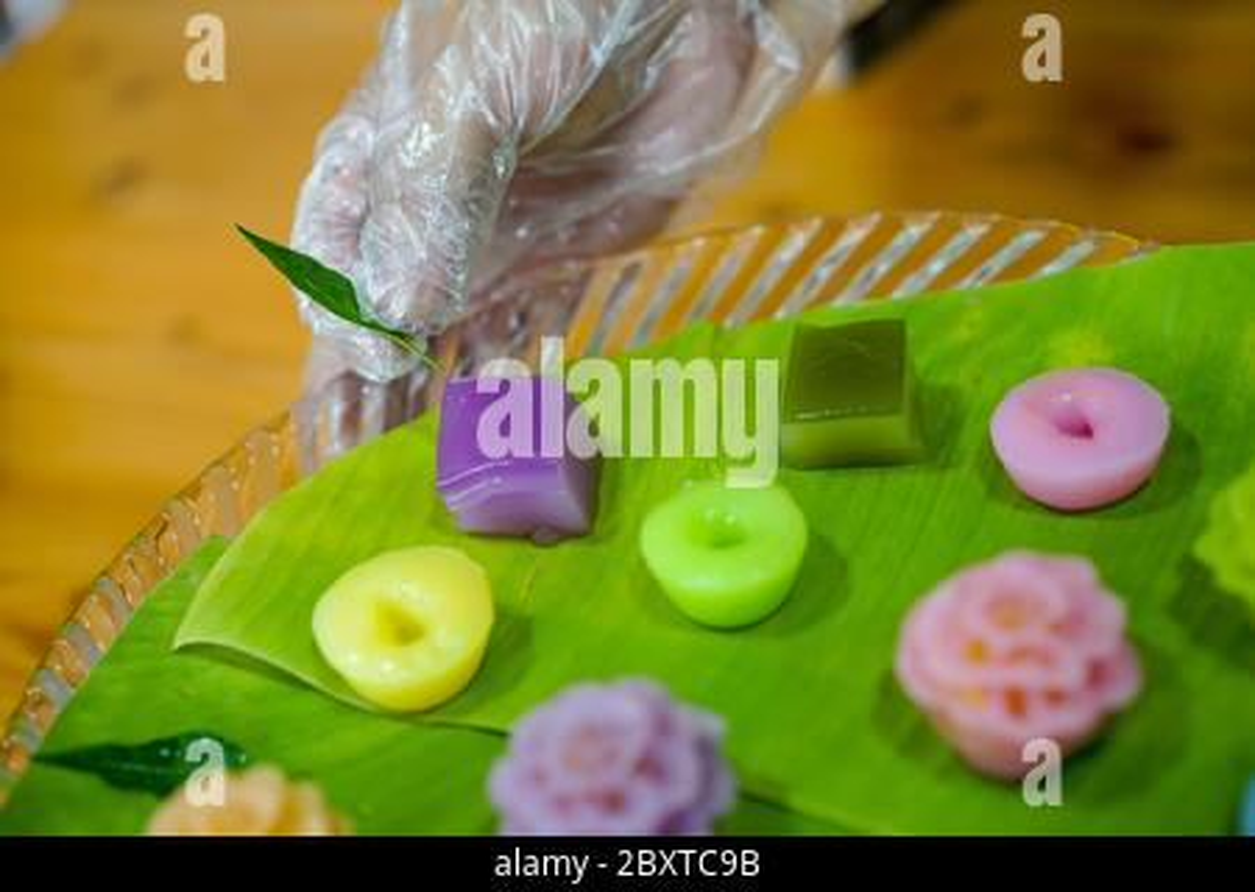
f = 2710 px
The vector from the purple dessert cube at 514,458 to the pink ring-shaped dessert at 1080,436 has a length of 12 centimetres.
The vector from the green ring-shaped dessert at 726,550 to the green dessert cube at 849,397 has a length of 5 centimetres.
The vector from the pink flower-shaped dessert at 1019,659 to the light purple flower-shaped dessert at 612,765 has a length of 8 centimetres.
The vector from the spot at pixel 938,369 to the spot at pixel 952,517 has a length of 5 centimetres.
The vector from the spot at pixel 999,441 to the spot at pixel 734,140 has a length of 16 centimetres.
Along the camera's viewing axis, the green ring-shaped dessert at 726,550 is 56 centimetres out.
